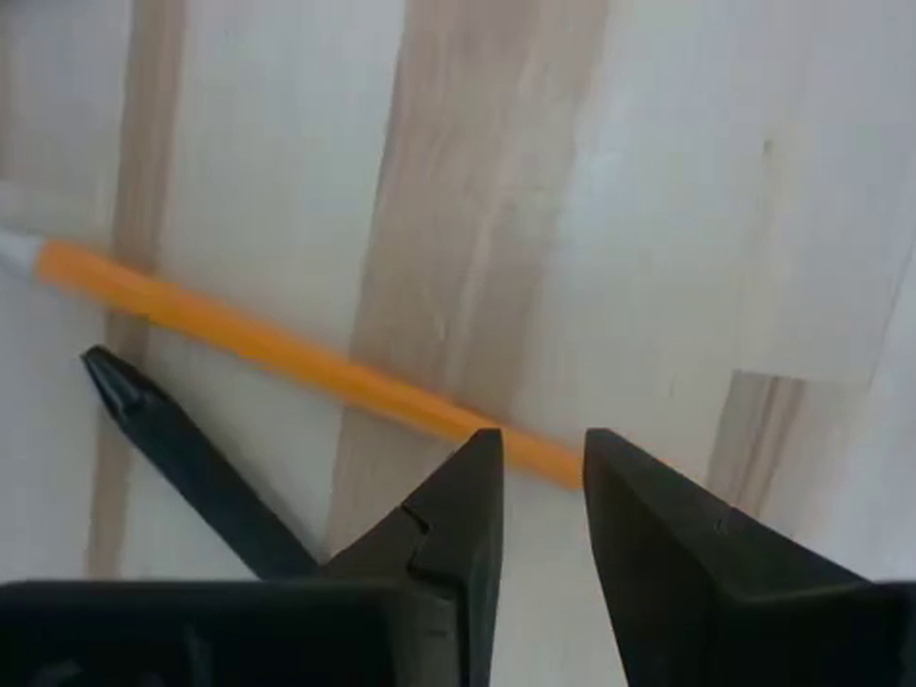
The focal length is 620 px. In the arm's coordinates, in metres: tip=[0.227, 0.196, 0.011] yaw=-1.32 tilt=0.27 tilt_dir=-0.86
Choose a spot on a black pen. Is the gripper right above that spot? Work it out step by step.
Black pen: pixel (151, 418)
Where the gripper would land: (506, 404)
Gap right in the picture ≈ -0.069 m
Gap up in the picture ≈ 0.004 m
Picture right, in the arm's axes = (cos(yaw), sin(yaw)) = (cos(-1.32), sin(-1.32)) = (0.248, -0.969)
Picture up, in the arm's axes = (-sin(yaw), cos(yaw)) = (0.969, 0.248)
Move = gap right × picture right + gap up × picture up = -0.069 × (0.248, -0.969) + 0.004 × (0.969, 0.248) = (-0.013, 0.068) m
Target = tip + move = (0.227, 0.196) + (-0.013, 0.068) = (0.214, 0.264) m
Length of the move = √((-0.013)² + 0.068²) = 0.069 m
Lined up (within 0.02 m)? 0.069 ≥ 0.02, so no
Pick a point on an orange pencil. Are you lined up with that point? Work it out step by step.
Orange pencil: pixel (62, 264)
Where the gripper would land: (506, 404)
Gap right in the picture ≈ -0.081 m
Gap up in the picture ≈ 0.032 m
Picture right, in the arm's axes = (cos(yaw), sin(yaw)) = (cos(-1.32), sin(-1.32)) = (0.248, -0.969)
Picture up, in the arm's axes = (-sin(yaw), cos(yaw)) = (0.969, 0.248)
Move = gap right × picture right + gap up × picture up = -0.081 × (0.248, -0.969) + 0.032 × (0.969, 0.248) = (0.011, 0.086) m
Target = tip + move = (0.227, 0.196) + (0.011, 0.086) = (0.238, 0.282) m
Length of the move = √(0.011² + 0.086²) = 0.087 m
Lined up (within 0.02 m)? 0.087 ≥ 0.02, so no
